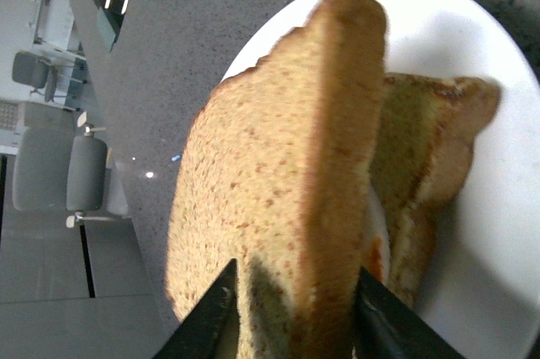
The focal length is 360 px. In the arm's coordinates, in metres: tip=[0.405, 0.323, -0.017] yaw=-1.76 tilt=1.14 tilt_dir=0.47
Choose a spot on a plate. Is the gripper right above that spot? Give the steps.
Plate: at (500, 200)
Where the gripper would land: (283, 268)
Error right in the image ≈ 0.041 m
Error up in the image ≈ 0.020 m
Image right, in the arm's axes = (cos(yaw), sin(yaw)) = (cos(-1.76), sin(-1.76)) = (-0.188, -0.982)
Image up, in the arm's axes = (-sin(yaw), cos(yaw)) = (0.982, -0.188)
Move = error right · image right + error up · image up = 0.041 · (-0.188, -0.982) + 0.020 · (0.982, -0.188) = (0.012, -0.044) m
Goal = tip + move = (0.405, 0.323) + (0.012, -0.044) = (0.417, 0.279) m
Distance to move = √(0.012² + (-0.044)²) = 0.046 m
Lined up (within 0.02 m)? 0.046 ≥ 0.02, so no
